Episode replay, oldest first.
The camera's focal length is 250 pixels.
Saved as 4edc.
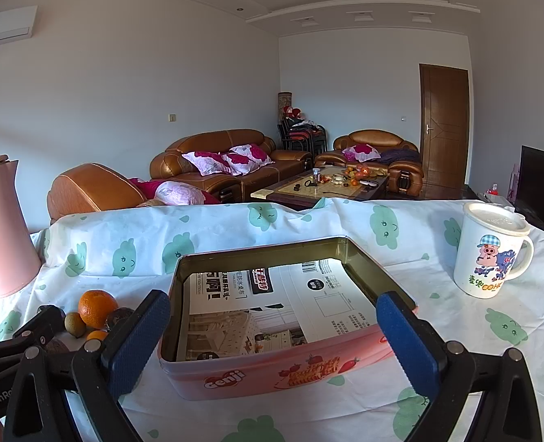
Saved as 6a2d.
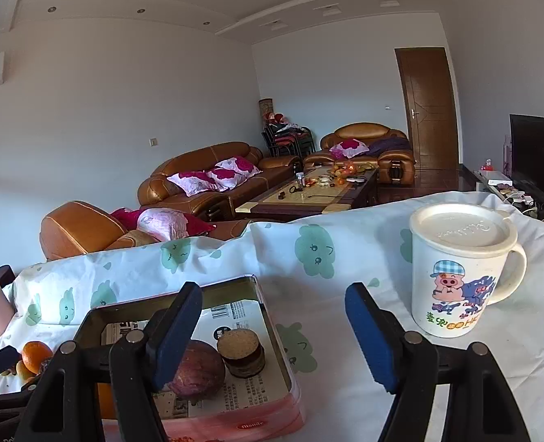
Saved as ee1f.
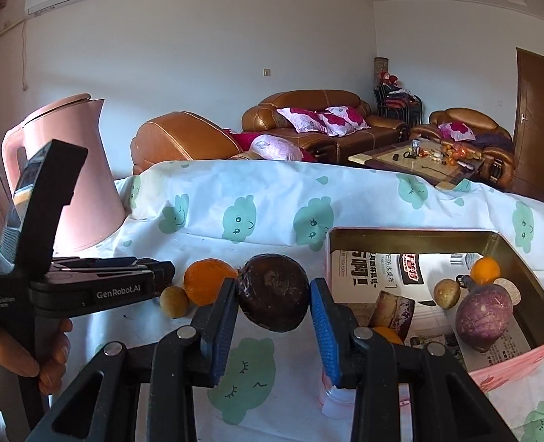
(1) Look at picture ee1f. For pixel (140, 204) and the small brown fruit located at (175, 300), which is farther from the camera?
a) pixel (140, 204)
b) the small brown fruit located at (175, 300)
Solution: a
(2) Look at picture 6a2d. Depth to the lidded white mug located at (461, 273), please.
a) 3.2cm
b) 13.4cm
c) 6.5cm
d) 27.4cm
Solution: b
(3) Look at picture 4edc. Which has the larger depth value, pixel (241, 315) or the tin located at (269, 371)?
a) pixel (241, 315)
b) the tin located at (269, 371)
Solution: a
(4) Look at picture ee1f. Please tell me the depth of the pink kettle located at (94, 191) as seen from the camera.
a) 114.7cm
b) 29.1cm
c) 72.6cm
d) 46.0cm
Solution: b
